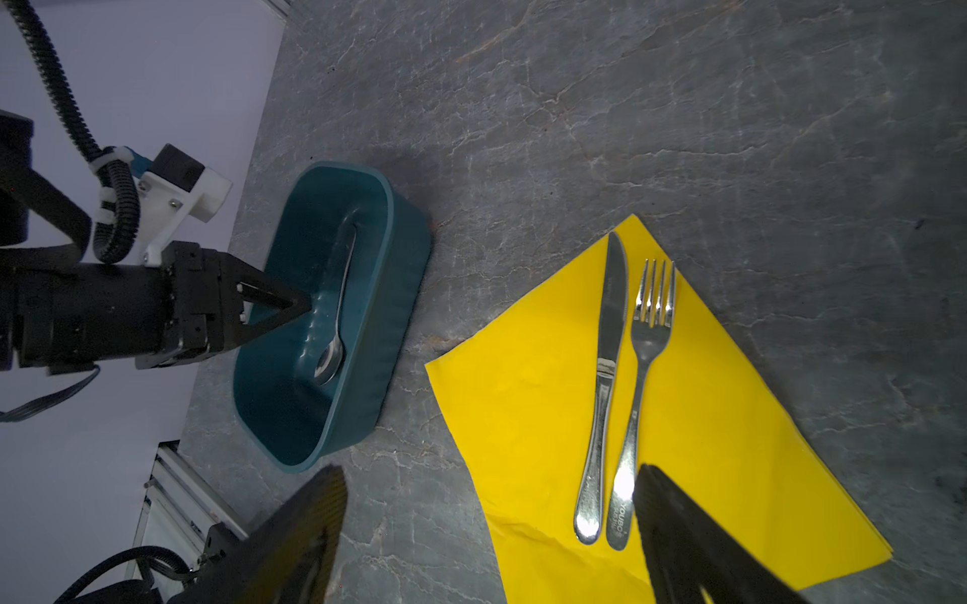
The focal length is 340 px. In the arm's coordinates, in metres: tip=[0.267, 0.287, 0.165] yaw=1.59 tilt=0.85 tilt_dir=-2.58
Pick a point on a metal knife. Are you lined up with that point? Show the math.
Metal knife: pixel (612, 303)
Where the gripper would land if it went straight down: (603, 422)
Error right in the picture ≈ 0.012 m
Error up in the picture ≈ 0.072 m
Picture right, in the arm's axes = (cos(yaw), sin(yaw)) = (cos(1.59), sin(1.59)) = (-0.019, 1.000)
Picture up, in the arm's axes = (-sin(yaw), cos(yaw)) = (-1.000, -0.019)
Move = error right · picture right + error up · picture up = 0.012 · (-0.019, 1.000) + 0.072 · (-1.000, -0.019) = (-0.072, 0.011) m
New position = tip + move = (0.267, 0.287) + (-0.072, 0.011) = (0.195, 0.298) m
Length of the move = √((-0.072)² + 0.011²) = 0.073 m
Lined up (within 0.02 m)? 0.073 ≥ 0.02, so no
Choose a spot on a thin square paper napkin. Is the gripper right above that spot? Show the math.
Thin square paper napkin: pixel (523, 408)
Where the gripper would land if it went straight down: (603, 422)
Error right in the picture ≈ -0.057 m
Error up in the picture ≈ 0.006 m
Picture right, in the arm's axes = (cos(yaw), sin(yaw)) = (cos(1.59), sin(1.59)) = (-0.019, 1.000)
Picture up, in the arm's axes = (-sin(yaw), cos(yaw)) = (-1.000, -0.019)
Move = error right · picture right + error up · picture up = -0.057 · (-0.019, 1.000) + 0.006 · (-1.000, -0.019) = (-0.005, -0.057) m
New position = tip + move = (0.267, 0.287) + (-0.005, -0.057) = (0.262, 0.230) m
Length of the move = √((-0.005)² + (-0.057)²) = 0.057 m
Lined up (within 0.02 m)? 0.057 ≥ 0.02, so no
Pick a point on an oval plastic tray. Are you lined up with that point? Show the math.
Oval plastic tray: pixel (398, 313)
Where the gripper would land if it went straight down: (603, 422)
Error right in the picture ≈ -0.165 m
Error up in the picture ≈ 0.078 m
Picture right, in the arm's axes = (cos(yaw), sin(yaw)) = (cos(1.59), sin(1.59)) = (-0.019, 1.000)
Picture up, in the arm's axes = (-sin(yaw), cos(yaw)) = (-1.000, -0.019)
Move = error right · picture right + error up · picture up = -0.165 · (-0.019, 1.000) + 0.078 · (-1.000, -0.019) = (-0.075, -0.166) m
New position = tip + move = (0.267, 0.287) + (-0.075, -0.166) = (0.192, 0.121) m
Length of the move = √((-0.075)² + (-0.166)²) = 0.182 m
Lined up (within 0.02 m)? 0.182 ≥ 0.02, so no
